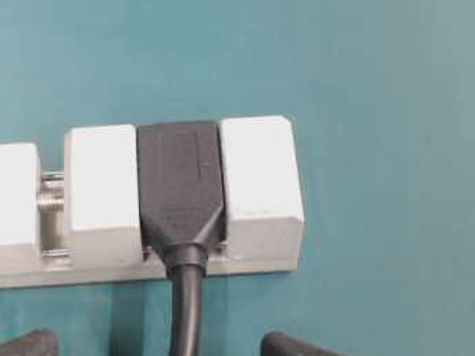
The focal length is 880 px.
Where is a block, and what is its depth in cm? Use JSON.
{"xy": [260, 198], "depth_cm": 16.8}
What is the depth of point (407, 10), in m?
0.216
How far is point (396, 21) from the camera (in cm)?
21.5
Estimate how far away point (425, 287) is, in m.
0.181
